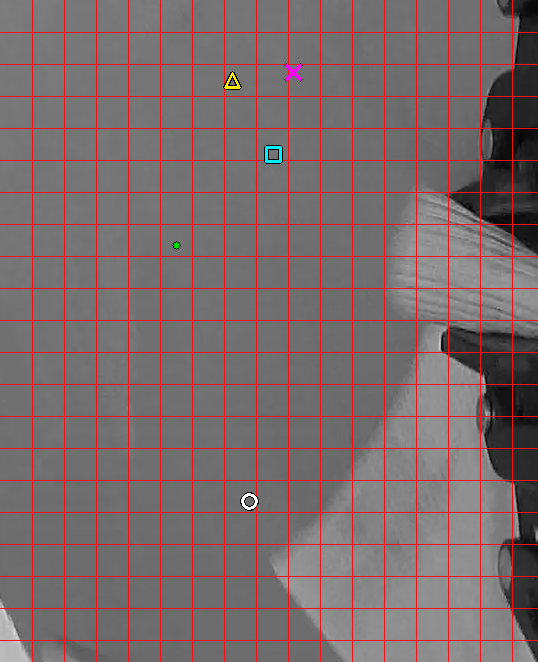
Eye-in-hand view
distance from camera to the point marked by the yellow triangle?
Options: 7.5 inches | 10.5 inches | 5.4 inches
7.5 inches

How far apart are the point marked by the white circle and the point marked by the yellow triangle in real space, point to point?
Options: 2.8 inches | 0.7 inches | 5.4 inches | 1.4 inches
5.4 inches

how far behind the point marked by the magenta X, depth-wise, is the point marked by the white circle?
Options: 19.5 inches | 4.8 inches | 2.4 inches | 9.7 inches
2.4 inches

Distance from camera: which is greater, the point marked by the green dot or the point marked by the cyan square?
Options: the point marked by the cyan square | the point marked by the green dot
the point marked by the green dot

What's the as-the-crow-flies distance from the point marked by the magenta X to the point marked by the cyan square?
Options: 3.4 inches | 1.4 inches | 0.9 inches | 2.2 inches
0.9 inches

